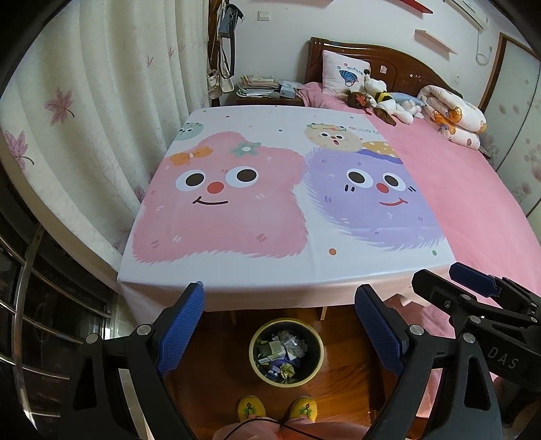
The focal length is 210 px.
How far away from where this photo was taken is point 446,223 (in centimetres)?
58.8

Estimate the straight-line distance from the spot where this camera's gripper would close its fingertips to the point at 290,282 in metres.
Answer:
0.17

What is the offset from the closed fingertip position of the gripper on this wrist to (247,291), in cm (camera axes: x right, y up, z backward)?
(-4.4, -5.4, -16.1)

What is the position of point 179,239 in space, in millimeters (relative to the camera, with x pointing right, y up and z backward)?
(-166, -15, -323)

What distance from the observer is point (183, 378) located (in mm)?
640

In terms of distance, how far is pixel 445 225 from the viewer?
58.0 centimetres

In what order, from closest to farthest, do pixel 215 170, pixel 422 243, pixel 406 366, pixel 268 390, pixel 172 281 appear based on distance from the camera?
1. pixel 406 366
2. pixel 172 281
3. pixel 422 243
4. pixel 215 170
5. pixel 268 390

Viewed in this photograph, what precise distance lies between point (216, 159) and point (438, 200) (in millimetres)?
831

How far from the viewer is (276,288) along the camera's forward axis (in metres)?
0.29

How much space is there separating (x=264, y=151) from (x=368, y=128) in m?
0.41

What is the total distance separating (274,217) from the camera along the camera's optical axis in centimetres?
36.1

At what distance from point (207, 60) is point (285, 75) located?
0.67m

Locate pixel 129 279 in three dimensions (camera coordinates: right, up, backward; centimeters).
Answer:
(-24.4, -8.0, -27.2)

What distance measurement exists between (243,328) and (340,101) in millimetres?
1396

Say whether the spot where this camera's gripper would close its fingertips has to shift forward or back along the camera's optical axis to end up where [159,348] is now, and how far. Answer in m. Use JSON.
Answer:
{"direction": "back", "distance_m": 0.068}

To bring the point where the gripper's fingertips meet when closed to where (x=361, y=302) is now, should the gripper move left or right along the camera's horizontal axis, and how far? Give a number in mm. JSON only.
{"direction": "right", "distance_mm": 46}

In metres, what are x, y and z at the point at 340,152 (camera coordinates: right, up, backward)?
(0.163, 0.202, -0.498)

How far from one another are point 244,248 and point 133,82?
51.7cm

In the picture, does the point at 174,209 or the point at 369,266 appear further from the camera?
the point at 174,209

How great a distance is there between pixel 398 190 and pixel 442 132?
4.953ft

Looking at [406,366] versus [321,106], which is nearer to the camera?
[406,366]

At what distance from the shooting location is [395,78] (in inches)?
48.47

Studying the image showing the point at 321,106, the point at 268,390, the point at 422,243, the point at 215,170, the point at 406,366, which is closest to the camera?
the point at 406,366

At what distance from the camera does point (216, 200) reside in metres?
0.38

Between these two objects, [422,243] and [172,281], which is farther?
[422,243]

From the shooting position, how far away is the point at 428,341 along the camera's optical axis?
61mm

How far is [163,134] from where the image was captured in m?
0.54
